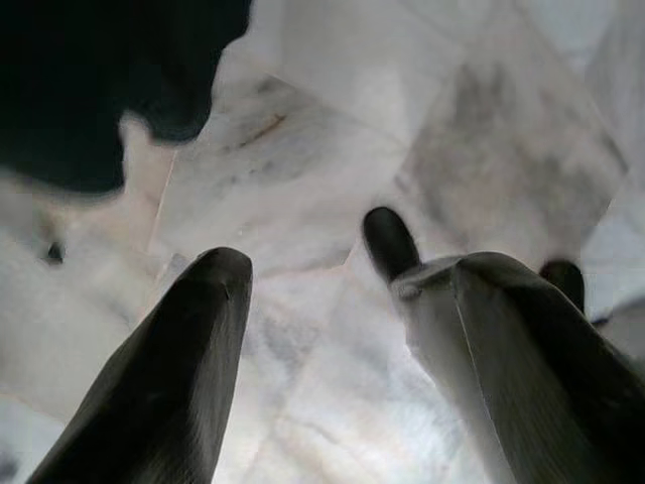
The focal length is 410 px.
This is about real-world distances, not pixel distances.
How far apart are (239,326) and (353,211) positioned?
0.560 meters

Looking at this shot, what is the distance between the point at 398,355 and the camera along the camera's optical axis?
646mm

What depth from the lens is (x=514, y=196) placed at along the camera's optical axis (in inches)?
25.05

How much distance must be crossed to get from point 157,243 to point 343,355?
1.123ft

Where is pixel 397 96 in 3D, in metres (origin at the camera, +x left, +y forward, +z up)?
(-0.109, 0.634, 0.223)

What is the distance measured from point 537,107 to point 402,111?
20.8cm

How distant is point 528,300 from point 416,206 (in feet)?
1.905

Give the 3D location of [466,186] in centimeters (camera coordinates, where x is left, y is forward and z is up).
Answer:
(-21.5, 63.6, 8.5)

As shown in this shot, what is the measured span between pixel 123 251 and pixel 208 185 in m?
0.173

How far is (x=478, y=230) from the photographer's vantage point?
63.8 centimetres

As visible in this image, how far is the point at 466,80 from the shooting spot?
0.632 m

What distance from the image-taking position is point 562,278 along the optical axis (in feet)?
2.032

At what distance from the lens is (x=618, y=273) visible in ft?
2.098

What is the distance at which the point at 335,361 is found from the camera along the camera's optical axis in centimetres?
64.9

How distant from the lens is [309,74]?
63.6 centimetres

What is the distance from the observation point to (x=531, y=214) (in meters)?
0.637

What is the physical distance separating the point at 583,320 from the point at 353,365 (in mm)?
609

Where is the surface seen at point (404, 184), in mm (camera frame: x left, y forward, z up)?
(-120, 638, 89)
